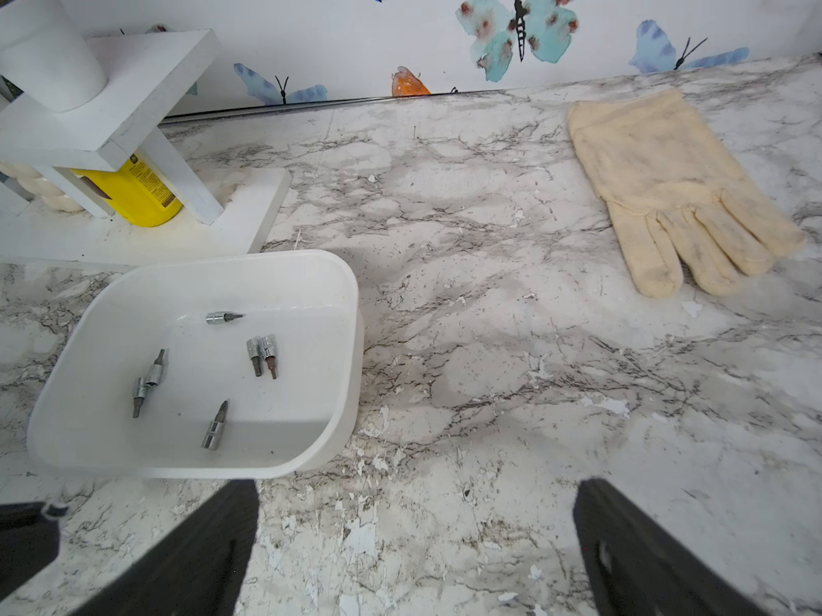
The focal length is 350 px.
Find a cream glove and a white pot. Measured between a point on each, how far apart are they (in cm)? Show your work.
Cream glove: at (675, 192), depth ≈ 32.1 cm
White pot: at (34, 47), depth ≈ 22.9 cm
Gap across the image ≈ 50.2 cm
Depth gap = 32.1 − 22.9 = 9.2 cm
Distance = √(gap across the image² + depth gap²) = √(50.2² + 9.2²) = 51.0 cm
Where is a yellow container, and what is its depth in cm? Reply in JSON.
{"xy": [142, 192], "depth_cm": 36.6}
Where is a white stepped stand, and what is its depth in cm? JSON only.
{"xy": [125, 106], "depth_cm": 25.1}
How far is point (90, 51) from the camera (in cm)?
26.0
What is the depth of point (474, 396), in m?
0.28
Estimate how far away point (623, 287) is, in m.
0.30
